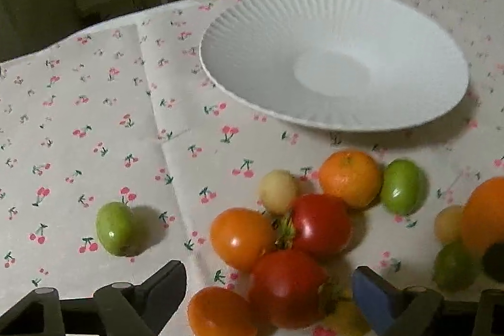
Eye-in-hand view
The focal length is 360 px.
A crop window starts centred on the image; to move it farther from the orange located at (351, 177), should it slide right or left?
Left.
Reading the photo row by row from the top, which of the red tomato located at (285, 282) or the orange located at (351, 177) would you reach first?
The orange.
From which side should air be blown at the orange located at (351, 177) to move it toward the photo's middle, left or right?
Right.
